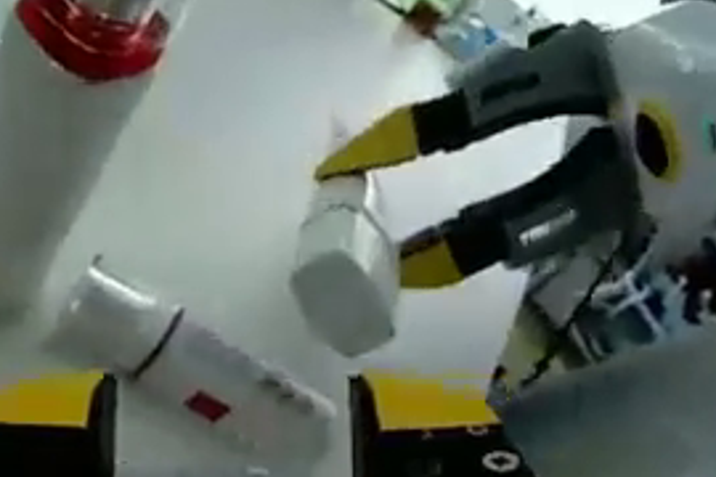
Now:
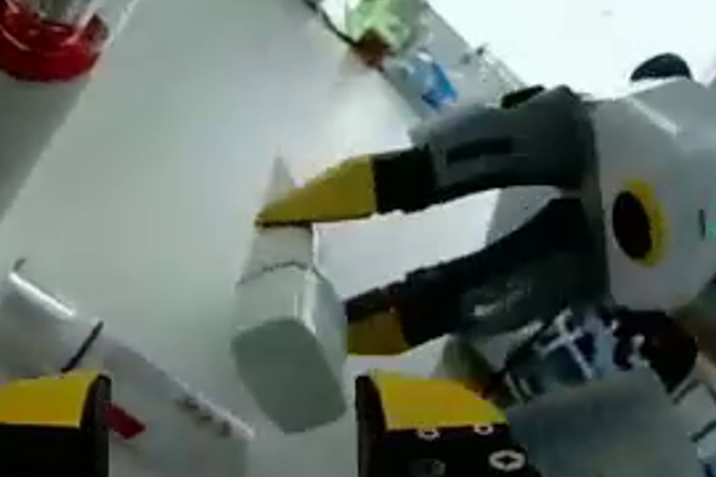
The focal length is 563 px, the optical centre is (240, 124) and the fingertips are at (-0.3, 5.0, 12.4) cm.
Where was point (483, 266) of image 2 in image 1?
[528, 197]
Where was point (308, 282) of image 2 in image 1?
[363, 227]
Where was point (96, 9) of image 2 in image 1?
[157, 6]
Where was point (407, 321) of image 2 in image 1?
[458, 252]
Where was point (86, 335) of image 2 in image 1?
[167, 323]
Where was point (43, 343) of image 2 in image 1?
[123, 334]
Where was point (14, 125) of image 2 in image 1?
[83, 125]
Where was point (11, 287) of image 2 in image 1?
[91, 282]
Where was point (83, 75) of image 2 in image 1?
[148, 70]
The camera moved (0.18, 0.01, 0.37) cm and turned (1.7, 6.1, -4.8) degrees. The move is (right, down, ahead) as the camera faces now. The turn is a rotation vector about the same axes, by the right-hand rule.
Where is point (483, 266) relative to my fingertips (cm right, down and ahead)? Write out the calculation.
Same point in image 1: (528, 197)
Lens distortion: too large to triangulate
Estimated depth ~ 20.4 cm
Right of the camera ~ 9.7 cm
Down from the camera ~ 5.6 cm
From the fingertips = (right, down, depth) - fingertips = (9.7, 5.6, 20.4) - (-0.3, 5.0, 12.4) = (10.0, 0.6, 8.0) cm
Would closing now pinch that exact spot? no
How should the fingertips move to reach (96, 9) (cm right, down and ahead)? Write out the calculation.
Same point in image 1: (157, 6)
Lens distortion: small
Corrected for the turn = (157, 6) rotated by (-1.7, -6.1, 4.8) degrees = (105, 12)
Disparity in x = 105 - 96 = 9 px, too small to triangulate
Estimated depth ~ 13.9 cm
Right of the camera ~ -3.7 cm
Down from the camera ~ -3.0 cm
From the fingertips = (right, down, depth) - fingertips = (-3.7, -3.0, 13.9) - (-0.3, 5.0, 12.4) = (-3.4, -8.0, 1.5) cm
Would closing now pinch that exact spot? no
